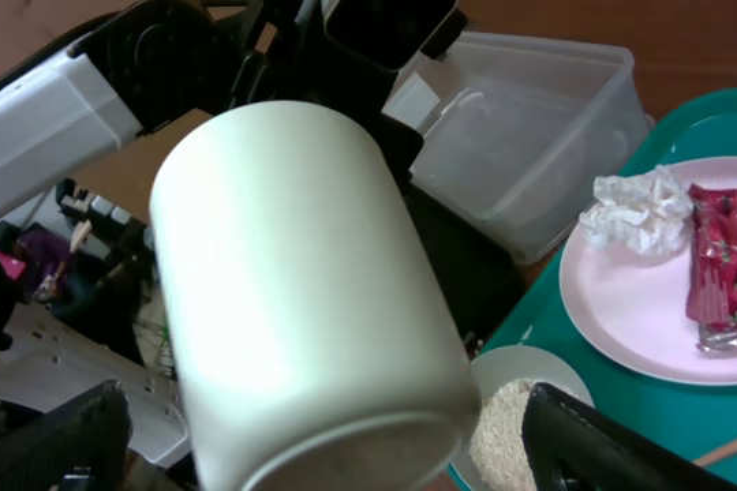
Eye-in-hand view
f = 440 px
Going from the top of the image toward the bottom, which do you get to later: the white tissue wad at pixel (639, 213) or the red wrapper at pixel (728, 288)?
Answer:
the red wrapper
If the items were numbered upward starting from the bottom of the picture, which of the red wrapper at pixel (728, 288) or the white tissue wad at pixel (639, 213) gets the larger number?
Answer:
the white tissue wad
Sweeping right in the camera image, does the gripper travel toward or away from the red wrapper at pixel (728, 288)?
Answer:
toward
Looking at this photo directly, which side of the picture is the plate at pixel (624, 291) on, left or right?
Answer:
right
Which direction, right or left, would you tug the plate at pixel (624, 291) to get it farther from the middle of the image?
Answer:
right
